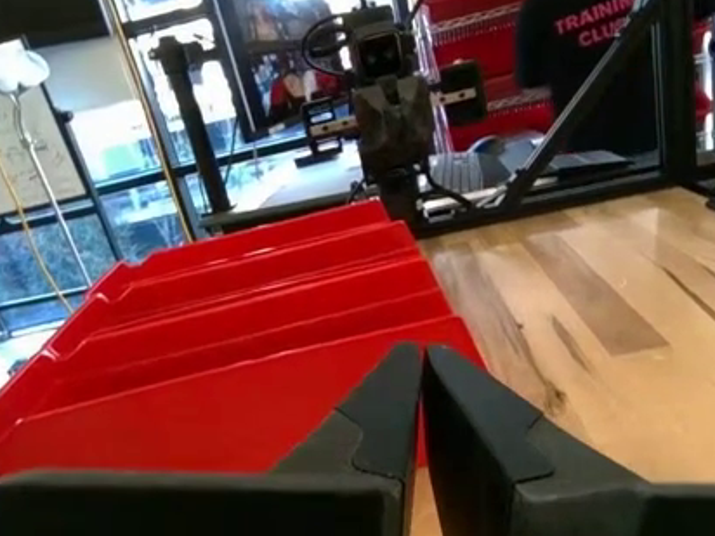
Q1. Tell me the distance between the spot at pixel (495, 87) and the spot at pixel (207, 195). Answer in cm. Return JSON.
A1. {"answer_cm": 199.0}

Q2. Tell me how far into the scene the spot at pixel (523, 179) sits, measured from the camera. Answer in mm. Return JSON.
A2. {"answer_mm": 751}

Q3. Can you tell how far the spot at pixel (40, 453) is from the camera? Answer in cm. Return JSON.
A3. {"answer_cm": 30.8}

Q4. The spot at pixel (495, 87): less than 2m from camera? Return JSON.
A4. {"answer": false}

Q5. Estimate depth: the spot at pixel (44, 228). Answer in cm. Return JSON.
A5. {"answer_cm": 354.6}

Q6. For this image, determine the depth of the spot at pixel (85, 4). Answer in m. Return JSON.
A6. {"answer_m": 3.113}

